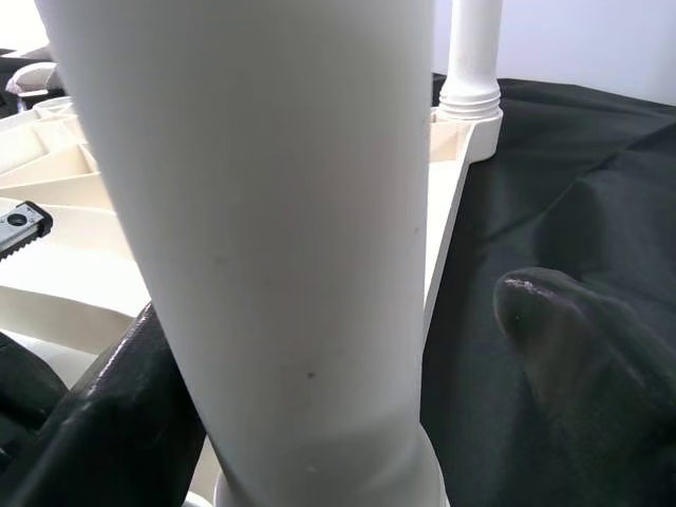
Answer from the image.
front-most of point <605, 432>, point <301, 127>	point <301, 127>
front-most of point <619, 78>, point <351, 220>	point <351, 220>
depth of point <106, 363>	2.4 inches
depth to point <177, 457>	2.5 inches
